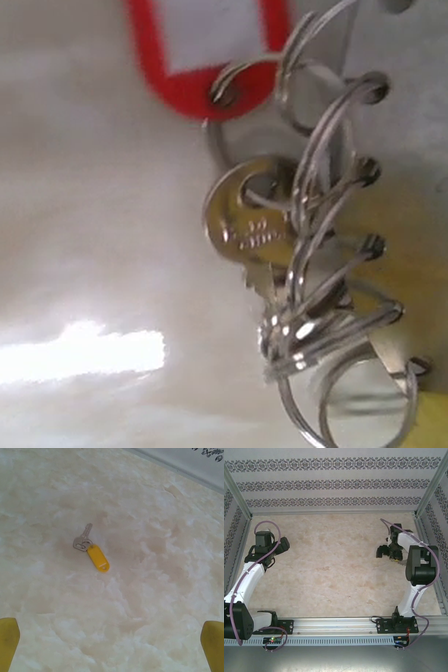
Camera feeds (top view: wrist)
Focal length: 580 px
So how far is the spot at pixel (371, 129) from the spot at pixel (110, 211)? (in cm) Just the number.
4.2

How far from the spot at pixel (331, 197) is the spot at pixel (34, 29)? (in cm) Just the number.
5.1

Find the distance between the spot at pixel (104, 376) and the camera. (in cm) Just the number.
10.4

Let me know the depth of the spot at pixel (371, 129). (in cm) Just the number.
9.0

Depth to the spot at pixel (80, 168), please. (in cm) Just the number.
8.9

